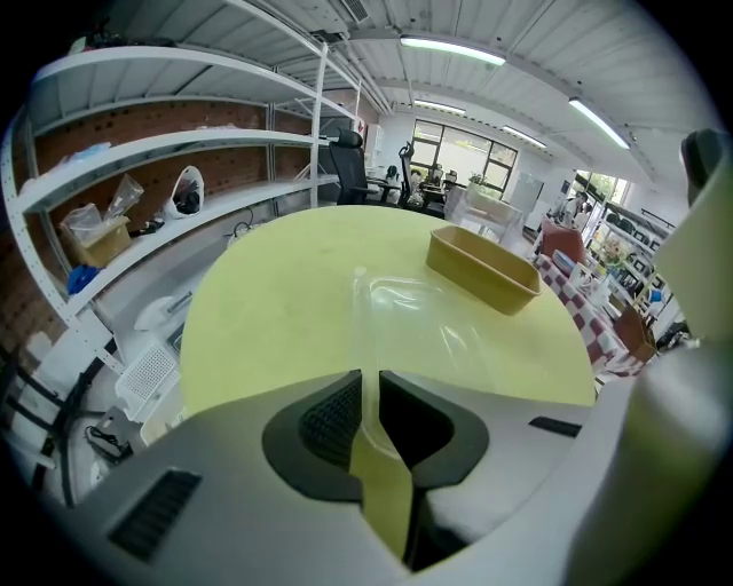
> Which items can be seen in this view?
The view includes a yellow round-edged table, a tan container, a clear plastic item, metal shelving, black office chairs, ceiling lights and a gripper.
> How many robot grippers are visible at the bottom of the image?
There is one gripper visible.
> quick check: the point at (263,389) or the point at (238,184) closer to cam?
point at (263,389)
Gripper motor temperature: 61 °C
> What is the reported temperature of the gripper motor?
61 °C
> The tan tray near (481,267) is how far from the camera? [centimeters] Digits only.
18.1
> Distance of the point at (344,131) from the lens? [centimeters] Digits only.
124.8
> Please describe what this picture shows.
The picture shows a wide-angle view of a cluttered indoor workspace in which a gripper is positioned over a yellow table holding a tan container and a clear plastic item, with shelves, chairs and windows beyond.
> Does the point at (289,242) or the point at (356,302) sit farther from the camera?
point at (289,242)
